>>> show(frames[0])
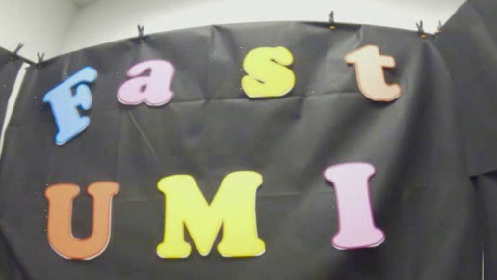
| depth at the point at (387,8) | 1.359 meters |
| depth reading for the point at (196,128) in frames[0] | 1.109 meters |
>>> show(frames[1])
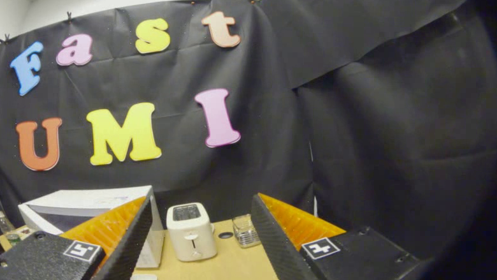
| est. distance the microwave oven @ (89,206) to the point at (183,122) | 0.639 meters |
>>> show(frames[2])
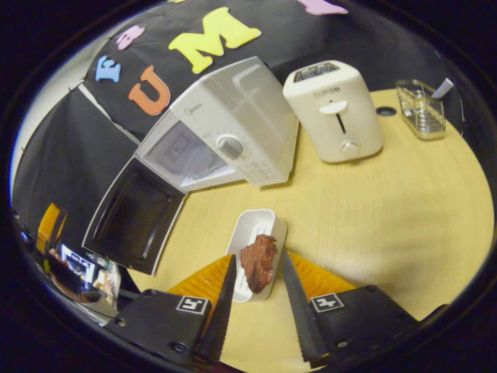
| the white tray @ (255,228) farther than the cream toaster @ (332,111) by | 0.092 meters |
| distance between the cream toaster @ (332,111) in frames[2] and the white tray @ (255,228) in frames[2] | 0.240 meters |
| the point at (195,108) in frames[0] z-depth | 1.137 meters |
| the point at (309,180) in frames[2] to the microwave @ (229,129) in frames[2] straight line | 0.173 meters |
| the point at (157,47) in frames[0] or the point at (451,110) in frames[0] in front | The point at (451,110) in frames[0] |
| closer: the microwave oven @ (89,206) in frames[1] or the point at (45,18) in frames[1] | The microwave oven @ (89,206) in frames[1] |
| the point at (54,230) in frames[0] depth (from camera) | 0.953 meters |
